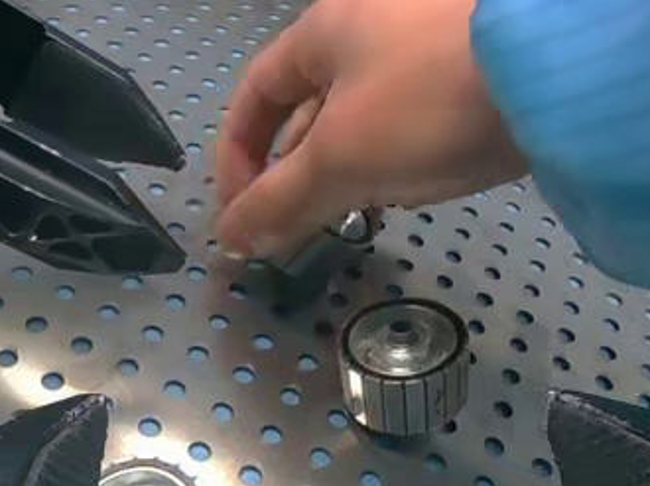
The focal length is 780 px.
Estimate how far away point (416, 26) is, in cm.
16.8
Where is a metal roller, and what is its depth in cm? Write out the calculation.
Location: (402, 349)
Opposite edges: (399, 300), (411, 433)
Apparent size = sqrt((411 - 399)^2 + (433 - 300)^2) = 134 px
Physical size ≈ 4.1 cm
Distance from the camera = focal length * physical size / apparent size = 780 * 4.1 / 134 = 23.9 cm
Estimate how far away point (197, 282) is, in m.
0.262
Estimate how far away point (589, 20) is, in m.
0.115
